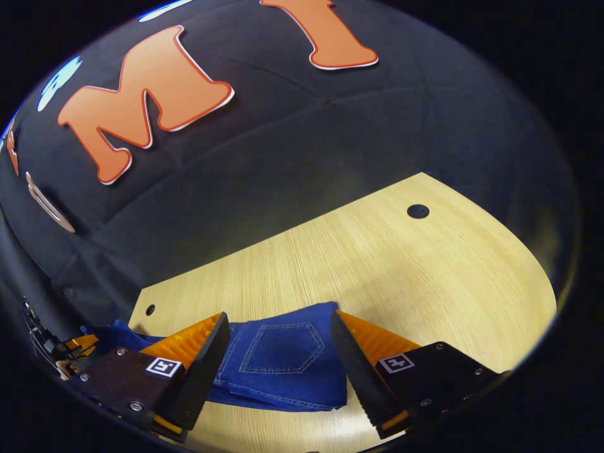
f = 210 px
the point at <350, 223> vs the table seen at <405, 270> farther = the point at <350, 223>
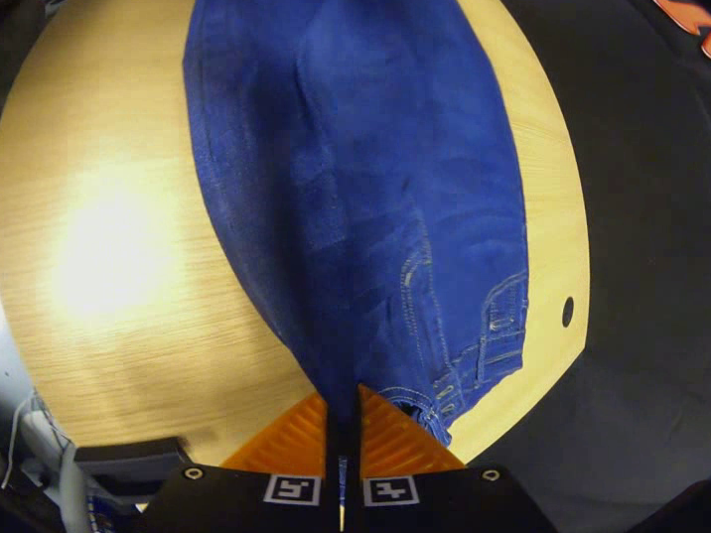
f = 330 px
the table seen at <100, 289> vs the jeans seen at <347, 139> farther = the jeans
